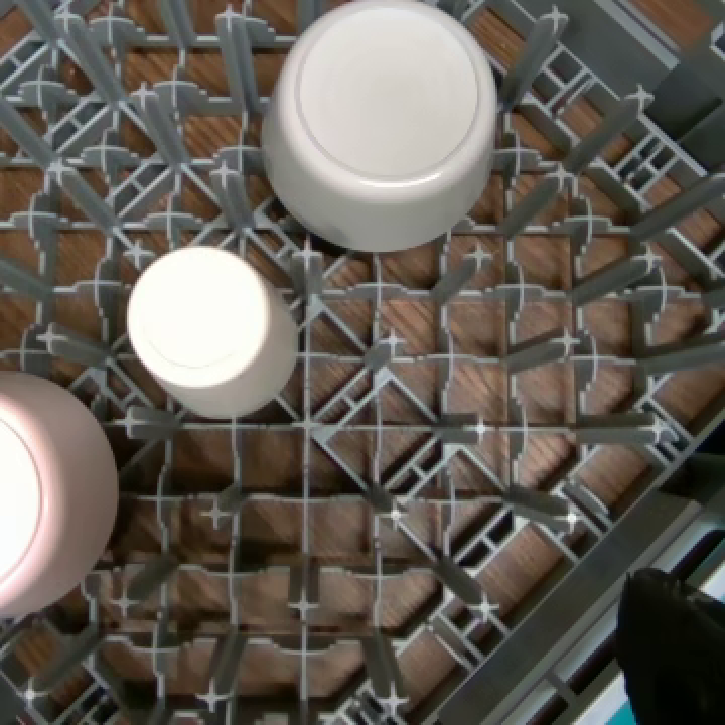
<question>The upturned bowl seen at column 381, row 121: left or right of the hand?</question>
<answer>right</answer>
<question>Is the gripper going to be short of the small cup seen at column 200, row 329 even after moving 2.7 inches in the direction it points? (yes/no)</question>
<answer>Yes.</answer>
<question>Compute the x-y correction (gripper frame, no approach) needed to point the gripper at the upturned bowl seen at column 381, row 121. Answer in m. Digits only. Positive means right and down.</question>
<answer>0.033, -0.042</answer>
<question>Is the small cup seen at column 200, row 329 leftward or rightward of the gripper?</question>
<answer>left</answer>
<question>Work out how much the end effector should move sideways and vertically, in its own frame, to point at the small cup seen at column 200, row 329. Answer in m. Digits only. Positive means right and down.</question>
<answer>-0.042, 0.028</answer>
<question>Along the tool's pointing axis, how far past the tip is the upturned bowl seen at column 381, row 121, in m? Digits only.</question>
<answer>0.234</answer>
